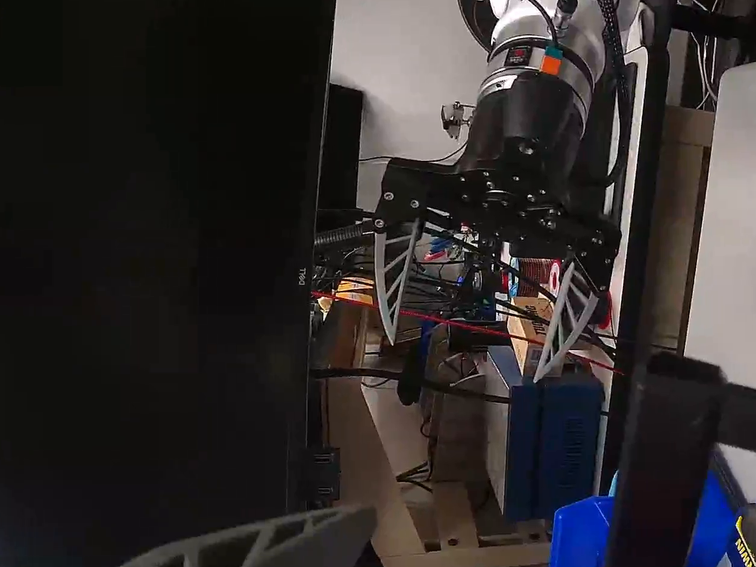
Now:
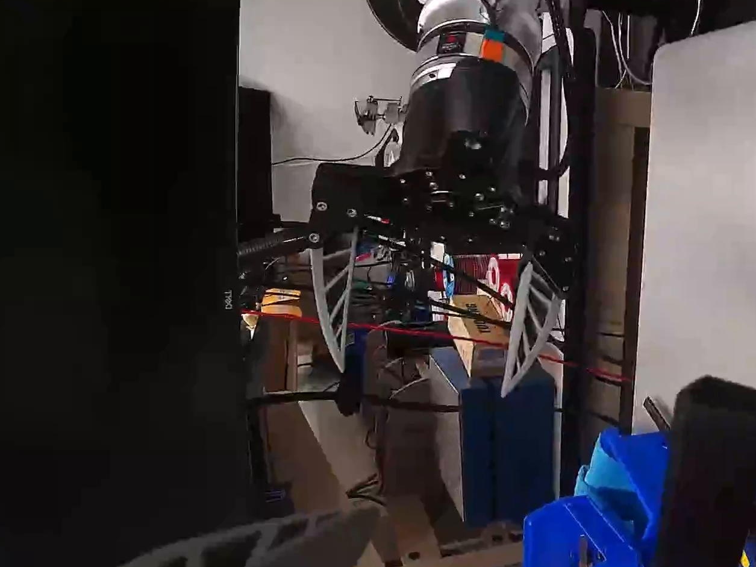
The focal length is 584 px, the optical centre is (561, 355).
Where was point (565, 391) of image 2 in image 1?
[613, 396]
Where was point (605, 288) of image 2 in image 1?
[664, 303]
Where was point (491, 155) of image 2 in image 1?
[543, 161]
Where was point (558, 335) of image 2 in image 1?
[608, 342]
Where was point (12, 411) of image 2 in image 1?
[96, 355]
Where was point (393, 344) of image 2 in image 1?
[455, 340]
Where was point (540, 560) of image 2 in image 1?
[567, 554]
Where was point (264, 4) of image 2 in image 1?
[363, 8]
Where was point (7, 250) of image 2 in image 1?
[106, 212]
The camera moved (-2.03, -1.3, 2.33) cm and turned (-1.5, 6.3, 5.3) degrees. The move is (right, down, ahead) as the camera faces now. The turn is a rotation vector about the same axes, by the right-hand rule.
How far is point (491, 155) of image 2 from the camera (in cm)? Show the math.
Match in image 1: (543, 161)
Lens distortion: small
Corrected for the turn = (543, 161) rotated by (1.5, -6.3, -5.3) degrees = (459, 147)
Parallax in x = 459 - 491 = -32 px
Pixels from centre = 459 - 561 = -102 px
Depth = (focal length * move right - pixels from centre * move ahead) / parallax = (584 * (-2.03) - (-102) * 2.33) / (-32) = (-1185.52 - (-237.66)) / (-32) = -947.86 / (-32) = 29.6 cm
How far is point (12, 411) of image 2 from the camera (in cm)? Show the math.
Match in image 1: (96, 355)
Lens distortion: too large to triangulate
Estimated depth ≈ 33.1 cm
